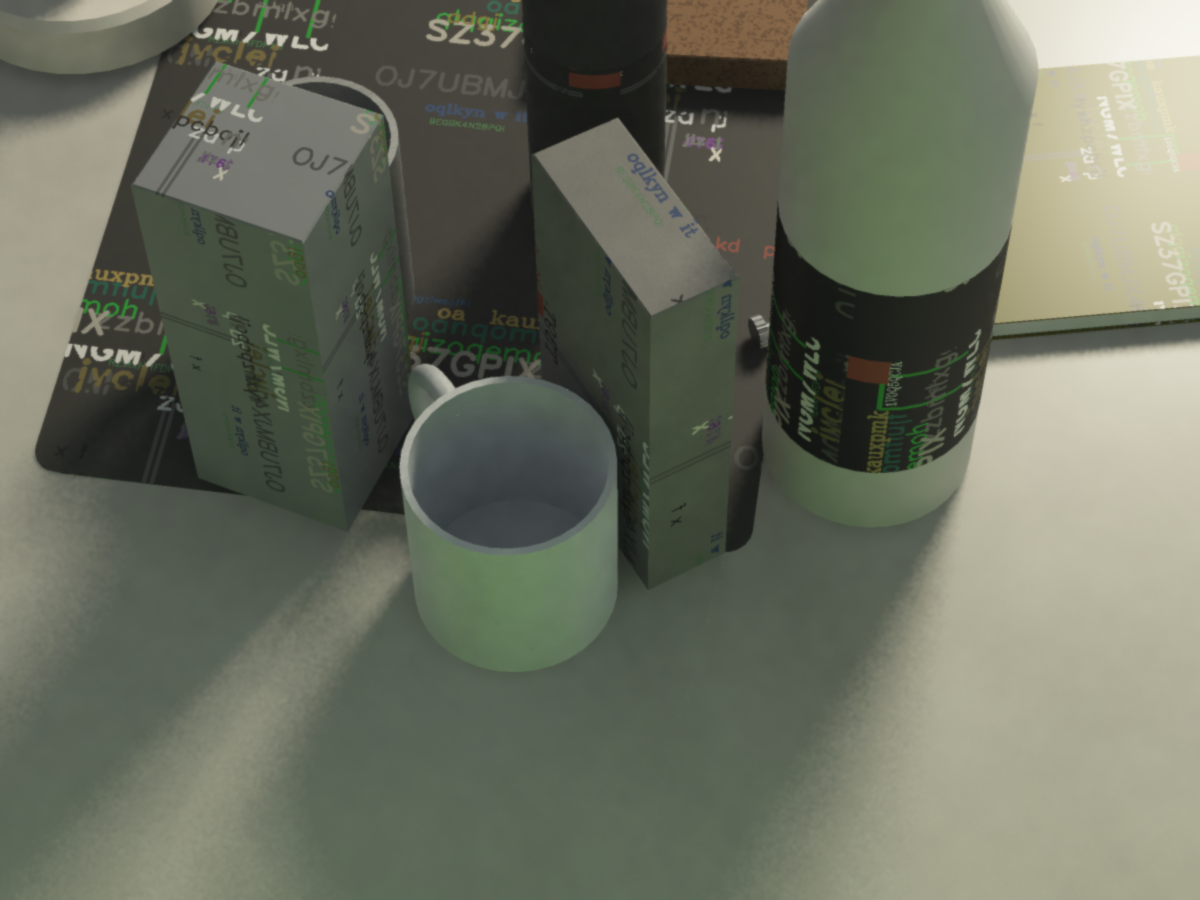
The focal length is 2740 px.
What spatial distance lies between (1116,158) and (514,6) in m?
0.292

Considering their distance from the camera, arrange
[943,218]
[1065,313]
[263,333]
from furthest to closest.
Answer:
1. [1065,313]
2. [263,333]
3. [943,218]

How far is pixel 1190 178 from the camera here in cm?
122.1

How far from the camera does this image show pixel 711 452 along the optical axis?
3.468 ft

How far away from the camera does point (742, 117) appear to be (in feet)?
4.132

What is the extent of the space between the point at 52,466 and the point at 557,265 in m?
0.255

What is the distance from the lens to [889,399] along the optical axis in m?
1.057

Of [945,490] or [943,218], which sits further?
[945,490]

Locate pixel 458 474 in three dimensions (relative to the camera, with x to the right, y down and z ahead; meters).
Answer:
(-0.057, 0.010, 1.107)

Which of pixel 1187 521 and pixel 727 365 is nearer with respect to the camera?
pixel 727 365

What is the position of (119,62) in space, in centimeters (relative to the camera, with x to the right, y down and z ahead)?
(-22.3, -18.0, 127.2)

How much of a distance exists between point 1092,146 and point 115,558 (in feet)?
1.540

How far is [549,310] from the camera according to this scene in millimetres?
1072

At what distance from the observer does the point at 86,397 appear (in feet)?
3.847

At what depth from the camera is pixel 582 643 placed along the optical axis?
1.095m

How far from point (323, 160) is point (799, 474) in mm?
248

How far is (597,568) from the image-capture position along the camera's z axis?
1063 millimetres
